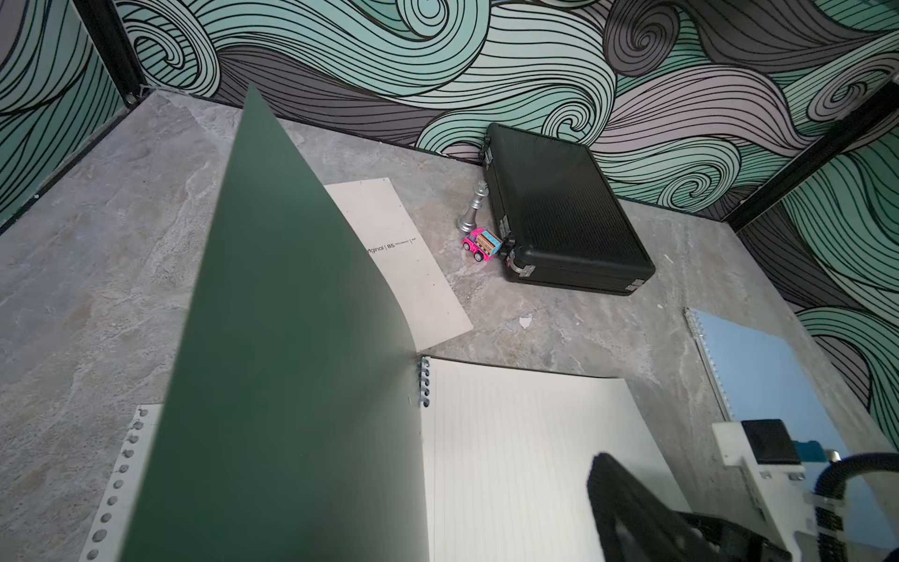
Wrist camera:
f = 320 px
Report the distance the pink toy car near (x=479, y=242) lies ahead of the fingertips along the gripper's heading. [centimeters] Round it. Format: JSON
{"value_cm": 35}

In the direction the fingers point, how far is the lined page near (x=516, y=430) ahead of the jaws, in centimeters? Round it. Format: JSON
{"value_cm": 17}

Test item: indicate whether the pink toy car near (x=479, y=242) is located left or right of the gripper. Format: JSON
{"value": "right"}

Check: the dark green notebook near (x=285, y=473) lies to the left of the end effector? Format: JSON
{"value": true}

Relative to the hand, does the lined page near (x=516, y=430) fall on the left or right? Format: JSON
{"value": "right"}

